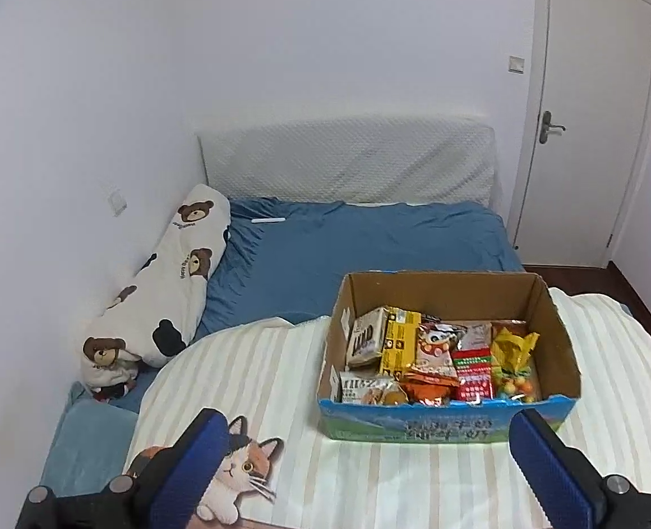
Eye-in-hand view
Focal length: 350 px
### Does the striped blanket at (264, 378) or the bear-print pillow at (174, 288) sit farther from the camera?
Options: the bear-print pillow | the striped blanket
the bear-print pillow

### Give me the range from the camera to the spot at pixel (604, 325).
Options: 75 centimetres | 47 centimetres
47 centimetres

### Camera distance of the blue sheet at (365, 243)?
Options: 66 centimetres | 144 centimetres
144 centimetres

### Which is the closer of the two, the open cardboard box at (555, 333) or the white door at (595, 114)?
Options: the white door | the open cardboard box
the open cardboard box

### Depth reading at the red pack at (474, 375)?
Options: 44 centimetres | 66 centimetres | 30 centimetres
44 centimetres

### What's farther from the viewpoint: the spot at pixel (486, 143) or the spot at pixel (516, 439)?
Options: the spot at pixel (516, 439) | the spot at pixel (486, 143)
the spot at pixel (486, 143)

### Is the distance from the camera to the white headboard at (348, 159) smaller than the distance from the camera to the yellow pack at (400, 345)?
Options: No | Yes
No

